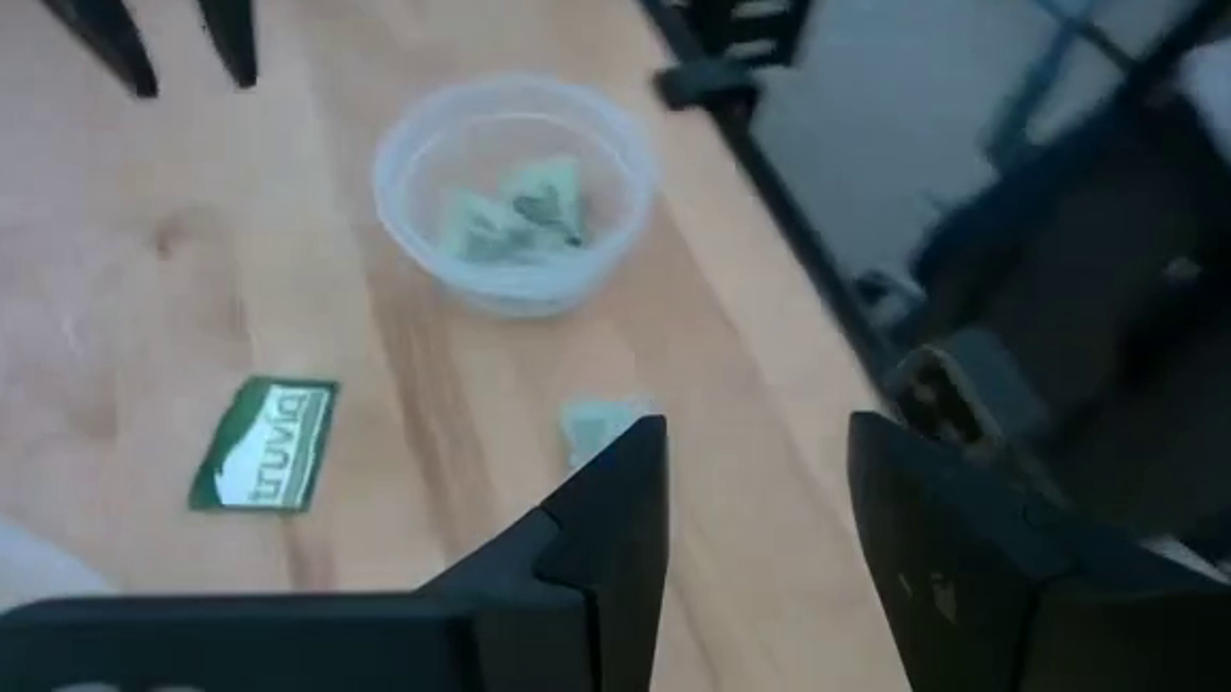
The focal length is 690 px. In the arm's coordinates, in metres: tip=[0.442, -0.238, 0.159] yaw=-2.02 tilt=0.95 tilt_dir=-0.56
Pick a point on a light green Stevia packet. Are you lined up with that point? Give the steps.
Light green Stevia packet: at (259, 468)
Going straight down, the gripper lands at: (650, 623)
Offset right in the picture ≈ -0.143 m
Offset up in the picture ≈ 0.048 m
Picture right, in the arm's axes = (cos(yaw), sin(yaw)) = (cos(-2.02), sin(-2.02)) = (-0.434, -0.901)
Picture up, in the arm's axes = (-sin(yaw), cos(yaw)) = (0.901, -0.434)
Move = offset right × picture right + offset up × picture up = -0.143 × (-0.434, -0.901) + 0.048 × (0.901, -0.434) = (0.105, 0.108) m
New position = tip + move = (0.442, -0.238) + (0.105, 0.108) = (0.547, -0.130) m
Distance to move = √(0.105² + 0.108²) = 0.151 m
Lined up (within 0.02 m)? 0.151 ≥ 0.02, so no
